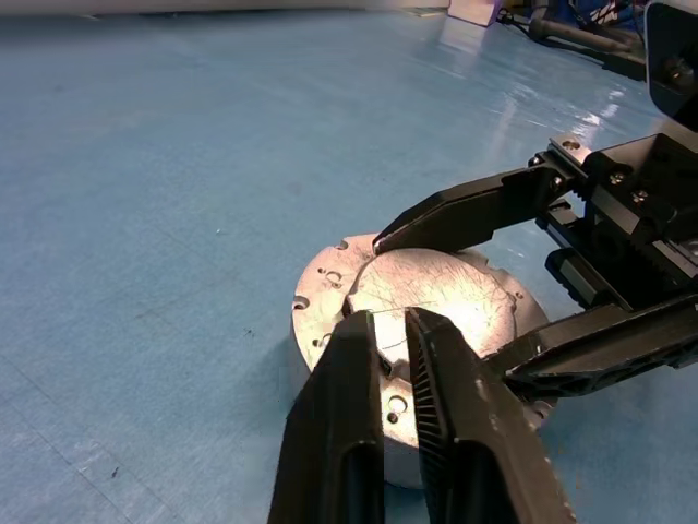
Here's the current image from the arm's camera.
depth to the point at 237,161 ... 24.3 centimeters
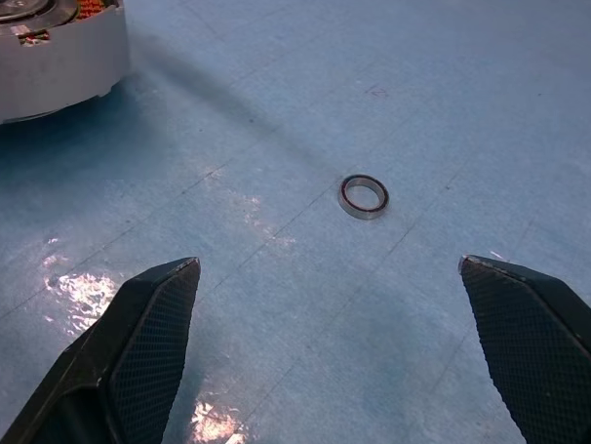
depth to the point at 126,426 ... 6.2 centimeters
